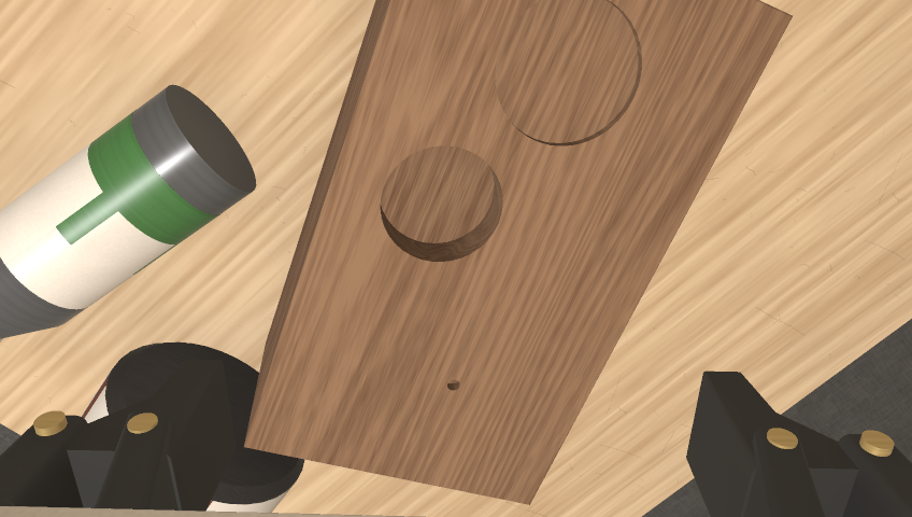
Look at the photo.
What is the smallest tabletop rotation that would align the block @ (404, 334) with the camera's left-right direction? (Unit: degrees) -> 69
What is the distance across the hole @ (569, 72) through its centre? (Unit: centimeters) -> 4.6
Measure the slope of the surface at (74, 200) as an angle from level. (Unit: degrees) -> 32
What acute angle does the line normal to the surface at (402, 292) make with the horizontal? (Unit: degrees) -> 90
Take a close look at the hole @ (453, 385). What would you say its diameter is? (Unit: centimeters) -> 0.5
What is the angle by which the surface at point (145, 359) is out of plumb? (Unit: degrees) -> 0
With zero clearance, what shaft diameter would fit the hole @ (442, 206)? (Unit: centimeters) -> 4.0
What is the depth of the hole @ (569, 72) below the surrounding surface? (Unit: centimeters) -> 0.3
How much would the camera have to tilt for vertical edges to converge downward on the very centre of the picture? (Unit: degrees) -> 26
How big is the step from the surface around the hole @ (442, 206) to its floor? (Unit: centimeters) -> 1.5
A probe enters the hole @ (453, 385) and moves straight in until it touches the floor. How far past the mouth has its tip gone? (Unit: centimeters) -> 0.4
